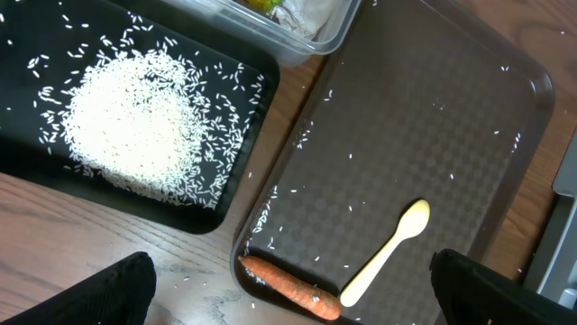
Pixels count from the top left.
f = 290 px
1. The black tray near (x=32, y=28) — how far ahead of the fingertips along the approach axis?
around 22.8 centimeters
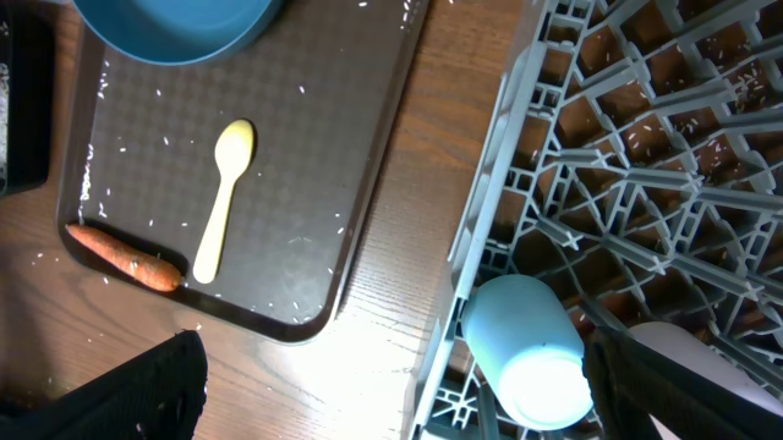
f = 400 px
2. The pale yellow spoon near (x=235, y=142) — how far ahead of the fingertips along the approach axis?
around 28.0 centimeters
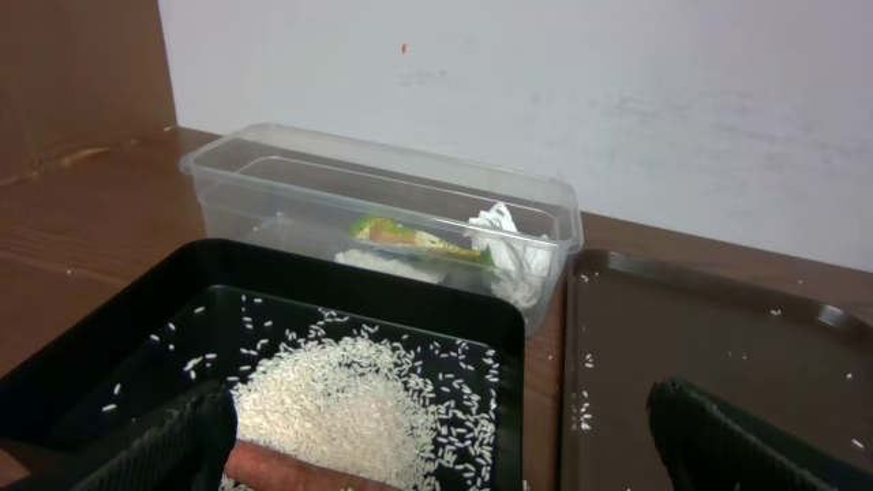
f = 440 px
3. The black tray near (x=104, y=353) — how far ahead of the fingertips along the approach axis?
around 14.8 centimeters
